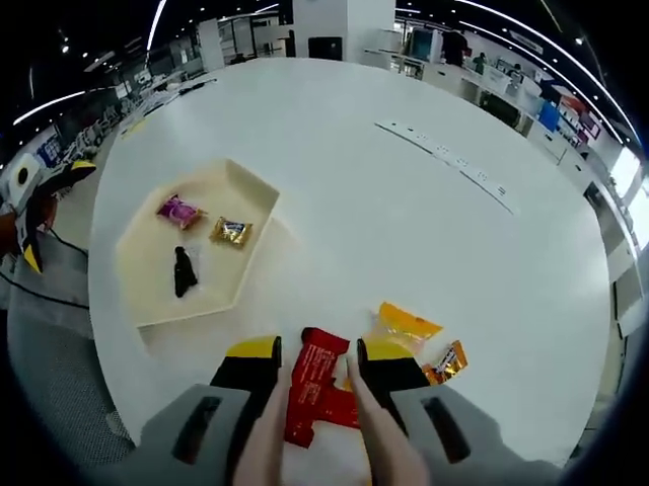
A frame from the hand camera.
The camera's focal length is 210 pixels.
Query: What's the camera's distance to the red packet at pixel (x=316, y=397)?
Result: 12.3 cm.
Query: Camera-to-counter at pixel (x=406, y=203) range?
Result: 23.3 cm.
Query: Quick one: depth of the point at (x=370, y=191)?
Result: 24.3 cm.
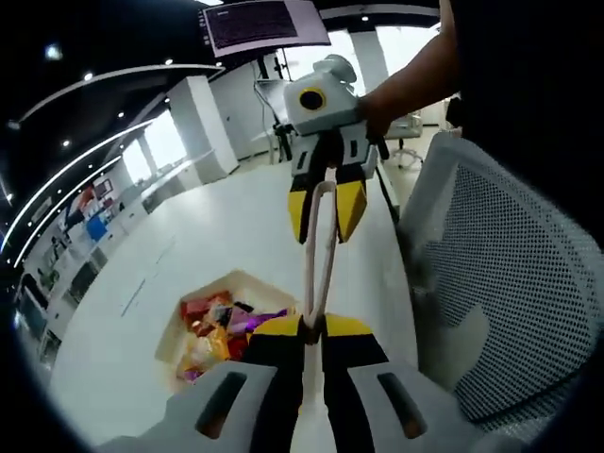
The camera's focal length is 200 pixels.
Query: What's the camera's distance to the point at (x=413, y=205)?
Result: 27.3 cm.
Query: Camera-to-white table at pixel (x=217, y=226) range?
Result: 47.5 cm.
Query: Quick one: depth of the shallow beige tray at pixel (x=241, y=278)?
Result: 26.8 cm.
